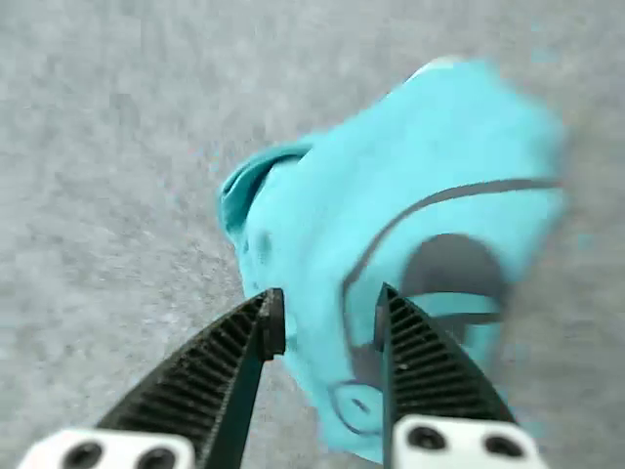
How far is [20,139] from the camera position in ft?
0.954

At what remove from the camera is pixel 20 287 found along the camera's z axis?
10.51 inches

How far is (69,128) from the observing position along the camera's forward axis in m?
0.287

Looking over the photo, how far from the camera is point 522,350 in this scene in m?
0.213

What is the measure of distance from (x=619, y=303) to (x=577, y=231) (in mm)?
38

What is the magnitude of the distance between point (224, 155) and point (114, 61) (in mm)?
102

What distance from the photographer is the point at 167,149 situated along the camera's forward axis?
27.3 cm

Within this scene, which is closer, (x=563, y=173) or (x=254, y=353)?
(x=254, y=353)

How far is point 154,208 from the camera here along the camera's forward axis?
266 mm

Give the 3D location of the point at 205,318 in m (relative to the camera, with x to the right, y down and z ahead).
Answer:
(-0.053, 0.048, 0.245)

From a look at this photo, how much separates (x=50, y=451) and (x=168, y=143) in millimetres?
226

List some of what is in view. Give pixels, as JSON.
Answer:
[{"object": "crumpled blue shirt", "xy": [430, 195]}]

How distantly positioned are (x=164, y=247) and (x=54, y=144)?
107 millimetres

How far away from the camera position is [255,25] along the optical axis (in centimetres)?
27.6

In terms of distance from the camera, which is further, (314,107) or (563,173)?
(314,107)

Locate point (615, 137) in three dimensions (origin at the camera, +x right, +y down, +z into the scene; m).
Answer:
(0.156, -0.046, 0.220)

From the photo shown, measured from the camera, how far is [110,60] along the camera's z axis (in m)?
0.291
